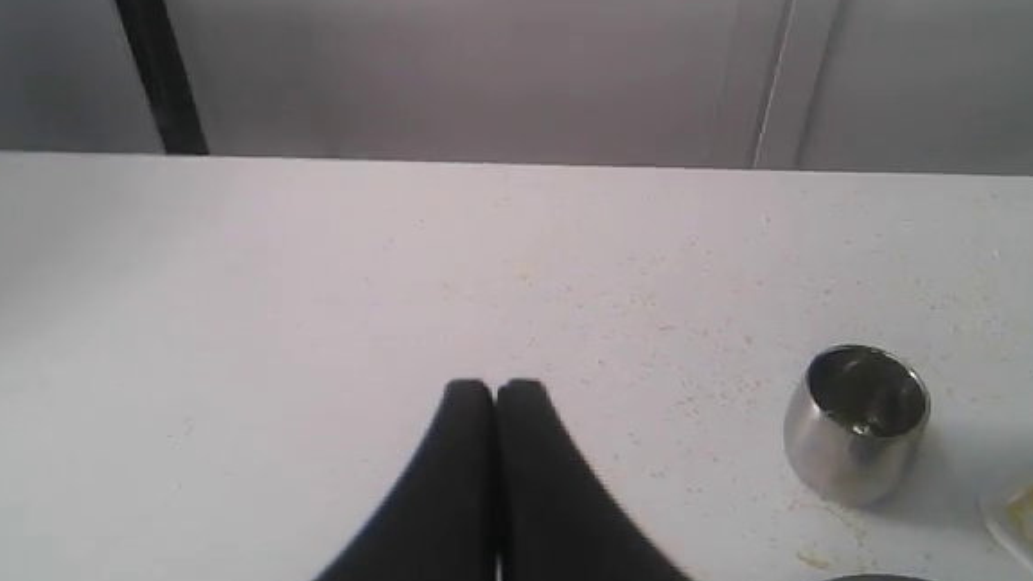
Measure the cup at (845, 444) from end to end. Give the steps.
Real span ≈ 9.3 cm
Edge pixels: (824, 497), (883, 350)
Span in pixels = √((883 − 824)² + (497 − 350)²) = 158 px
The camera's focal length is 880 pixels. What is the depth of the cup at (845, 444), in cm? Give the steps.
Depth = focal length × real span / span in pixels = 880 × 9.3 / 158 = 51.8 cm
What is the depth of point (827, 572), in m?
0.503
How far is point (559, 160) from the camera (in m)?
1.241
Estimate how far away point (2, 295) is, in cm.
69.7
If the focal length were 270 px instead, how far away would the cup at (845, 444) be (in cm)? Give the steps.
Depth = focal length × real span / span in pixels = 270 × 9.3 / 158 = 15.9 cm
